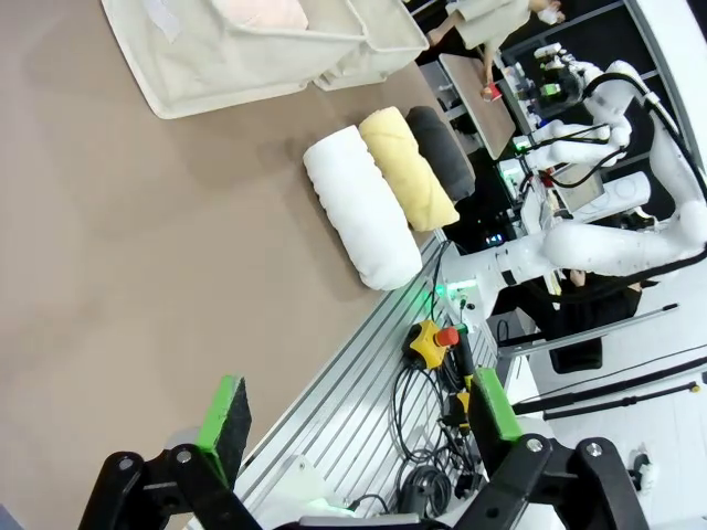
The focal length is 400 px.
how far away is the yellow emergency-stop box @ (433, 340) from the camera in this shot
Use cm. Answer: 81.2 centimetres
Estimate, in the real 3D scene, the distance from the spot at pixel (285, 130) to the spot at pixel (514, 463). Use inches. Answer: 19.4 inches
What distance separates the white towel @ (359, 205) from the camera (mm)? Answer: 482 millimetres
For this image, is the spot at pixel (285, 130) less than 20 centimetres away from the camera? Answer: Nope
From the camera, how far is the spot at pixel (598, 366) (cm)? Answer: 226.4 centimetres
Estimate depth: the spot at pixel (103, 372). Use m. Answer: 0.253 metres
